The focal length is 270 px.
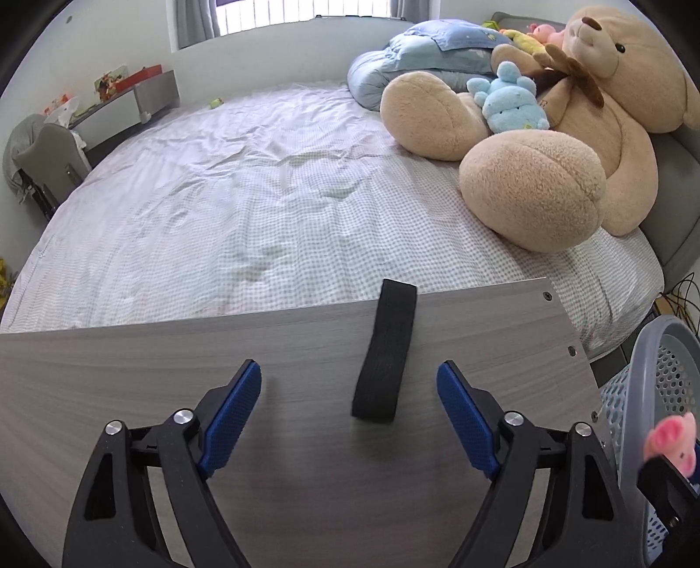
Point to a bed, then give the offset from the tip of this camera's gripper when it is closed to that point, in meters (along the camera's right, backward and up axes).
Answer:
(241, 197), offset (-0.181, -0.268, 0.193)

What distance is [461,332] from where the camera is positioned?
147 millimetres

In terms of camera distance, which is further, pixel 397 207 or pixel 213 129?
pixel 213 129

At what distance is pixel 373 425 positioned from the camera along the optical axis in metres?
0.119

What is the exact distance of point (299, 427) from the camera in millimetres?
117

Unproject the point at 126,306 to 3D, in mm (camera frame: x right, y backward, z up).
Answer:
(-306, -272, -18)

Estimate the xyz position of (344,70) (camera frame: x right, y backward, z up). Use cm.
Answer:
(-3.5, -105.7, 117.5)

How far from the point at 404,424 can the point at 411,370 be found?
0.029 m

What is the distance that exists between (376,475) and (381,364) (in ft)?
0.180

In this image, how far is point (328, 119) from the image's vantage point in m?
0.642

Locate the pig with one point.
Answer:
(671, 441)

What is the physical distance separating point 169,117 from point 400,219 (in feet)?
4.329

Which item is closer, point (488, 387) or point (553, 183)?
point (488, 387)

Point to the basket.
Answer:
(647, 380)

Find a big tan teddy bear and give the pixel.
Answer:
[568, 144]

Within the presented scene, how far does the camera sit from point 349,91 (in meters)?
0.892

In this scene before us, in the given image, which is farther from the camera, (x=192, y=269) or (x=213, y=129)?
(x=213, y=129)

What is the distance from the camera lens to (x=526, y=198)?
23.8cm

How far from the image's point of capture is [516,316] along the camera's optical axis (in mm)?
153

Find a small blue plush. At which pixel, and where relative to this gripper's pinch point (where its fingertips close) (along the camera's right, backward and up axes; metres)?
(509, 103), offset (0.343, -0.264, 0.445)

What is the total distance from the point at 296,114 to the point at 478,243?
67.6 cm

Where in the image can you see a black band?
(384, 354)

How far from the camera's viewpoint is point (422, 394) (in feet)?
0.418
